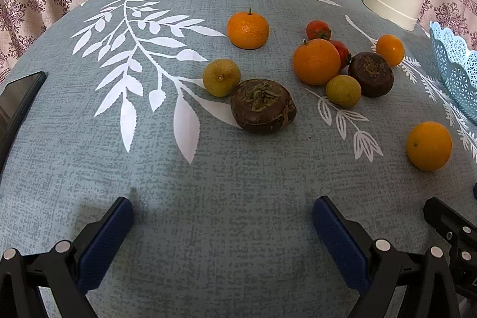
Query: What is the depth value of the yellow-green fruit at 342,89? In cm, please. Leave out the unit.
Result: 14.2
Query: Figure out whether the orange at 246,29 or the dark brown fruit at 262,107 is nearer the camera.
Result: dark brown fruit
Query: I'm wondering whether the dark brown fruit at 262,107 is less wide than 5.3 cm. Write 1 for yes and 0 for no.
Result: 1
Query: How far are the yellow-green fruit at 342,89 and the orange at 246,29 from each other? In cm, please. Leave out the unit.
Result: 9.7
